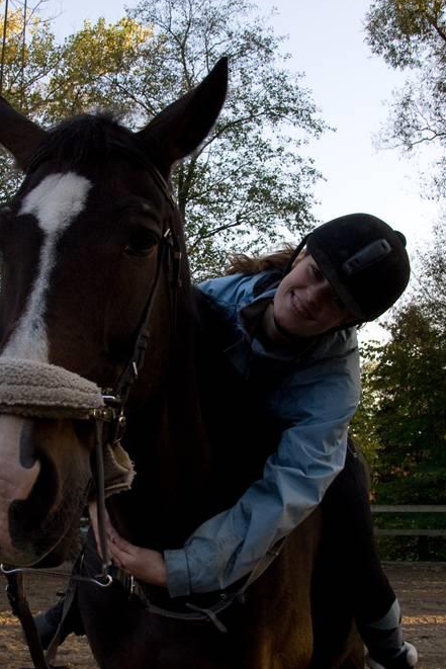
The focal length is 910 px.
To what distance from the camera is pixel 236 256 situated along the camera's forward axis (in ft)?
12.1

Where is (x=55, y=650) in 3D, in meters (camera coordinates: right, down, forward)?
(-0.58, 1.09, 3.13)

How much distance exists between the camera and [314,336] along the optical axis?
9.20ft

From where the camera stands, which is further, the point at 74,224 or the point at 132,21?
the point at 132,21

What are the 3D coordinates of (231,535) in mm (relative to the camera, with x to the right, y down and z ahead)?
(21, 545, 2479)

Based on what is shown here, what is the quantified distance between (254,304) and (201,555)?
35.9 inches

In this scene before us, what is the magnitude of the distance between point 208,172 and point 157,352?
2365cm

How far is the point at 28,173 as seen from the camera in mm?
2380

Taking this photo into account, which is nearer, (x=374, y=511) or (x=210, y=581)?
(x=210, y=581)

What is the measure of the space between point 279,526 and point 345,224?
0.91 metres

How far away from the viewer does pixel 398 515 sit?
22.5m

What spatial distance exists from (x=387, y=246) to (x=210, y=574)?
3.45 ft

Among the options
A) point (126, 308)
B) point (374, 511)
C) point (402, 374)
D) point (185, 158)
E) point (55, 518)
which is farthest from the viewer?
point (402, 374)

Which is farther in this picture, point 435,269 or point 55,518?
point 435,269

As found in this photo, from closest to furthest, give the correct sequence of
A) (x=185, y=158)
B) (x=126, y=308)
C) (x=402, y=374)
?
(x=126, y=308) → (x=185, y=158) → (x=402, y=374)

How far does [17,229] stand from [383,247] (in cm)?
109

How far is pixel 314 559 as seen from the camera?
3184 millimetres

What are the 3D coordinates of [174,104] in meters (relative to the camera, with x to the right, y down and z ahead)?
(-0.13, -0.62, 2.48)

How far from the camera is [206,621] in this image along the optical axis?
258 cm

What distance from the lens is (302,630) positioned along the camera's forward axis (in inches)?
111

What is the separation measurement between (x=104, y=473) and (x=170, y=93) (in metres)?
24.4

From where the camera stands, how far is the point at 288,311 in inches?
109

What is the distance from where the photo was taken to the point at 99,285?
2066mm
